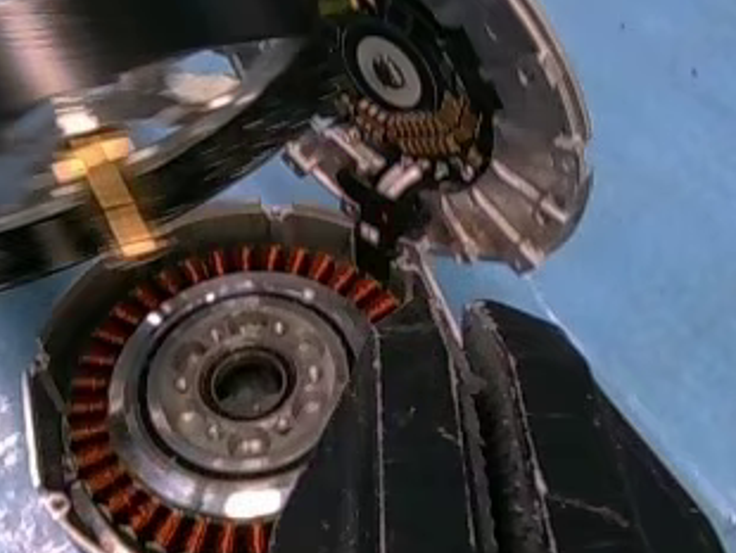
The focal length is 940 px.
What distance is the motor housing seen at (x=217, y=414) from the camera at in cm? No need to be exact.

20cm.

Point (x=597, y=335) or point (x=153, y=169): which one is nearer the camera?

Point (x=153, y=169).

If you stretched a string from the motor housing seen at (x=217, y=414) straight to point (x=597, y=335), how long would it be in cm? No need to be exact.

10cm.

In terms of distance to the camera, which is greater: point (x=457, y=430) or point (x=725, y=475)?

Point (x=725, y=475).

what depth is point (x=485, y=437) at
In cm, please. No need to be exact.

8cm.

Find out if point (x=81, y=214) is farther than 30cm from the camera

No.

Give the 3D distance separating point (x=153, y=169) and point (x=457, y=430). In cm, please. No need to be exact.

8cm.

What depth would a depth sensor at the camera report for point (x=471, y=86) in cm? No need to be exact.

17cm.

